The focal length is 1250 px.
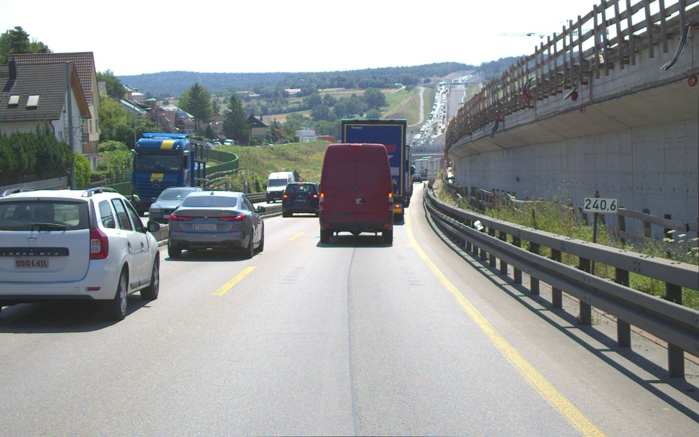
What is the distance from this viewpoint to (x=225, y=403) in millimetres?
9037

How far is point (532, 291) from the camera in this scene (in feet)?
61.8

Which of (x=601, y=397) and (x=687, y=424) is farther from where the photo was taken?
(x=601, y=397)

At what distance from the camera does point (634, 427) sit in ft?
27.7

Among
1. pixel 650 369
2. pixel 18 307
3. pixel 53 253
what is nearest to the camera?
pixel 650 369

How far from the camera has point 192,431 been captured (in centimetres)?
806

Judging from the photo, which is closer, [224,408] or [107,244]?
[224,408]

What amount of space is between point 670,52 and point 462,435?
1737 cm

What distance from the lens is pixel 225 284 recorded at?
19.8 meters

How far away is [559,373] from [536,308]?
574 cm

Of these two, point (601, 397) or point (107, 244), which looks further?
point (107, 244)

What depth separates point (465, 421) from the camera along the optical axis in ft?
27.0

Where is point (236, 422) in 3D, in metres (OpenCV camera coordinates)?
(-0.73, 1.36, 8.22)

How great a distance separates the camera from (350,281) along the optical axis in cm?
2061

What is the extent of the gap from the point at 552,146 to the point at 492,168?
1275 inches

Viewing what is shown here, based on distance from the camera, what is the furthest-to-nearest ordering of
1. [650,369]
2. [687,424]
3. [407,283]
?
[407,283] → [650,369] → [687,424]

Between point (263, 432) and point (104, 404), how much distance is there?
1.59 meters

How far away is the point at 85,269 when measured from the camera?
13.2 meters

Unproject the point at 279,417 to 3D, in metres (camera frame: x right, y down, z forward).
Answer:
(-0.46, 1.38, 8.56)

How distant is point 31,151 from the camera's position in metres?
75.2

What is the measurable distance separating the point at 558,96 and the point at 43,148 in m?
47.2

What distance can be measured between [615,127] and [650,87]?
7.58m

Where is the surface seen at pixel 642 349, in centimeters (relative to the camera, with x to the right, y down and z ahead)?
(292, 132, 1232)
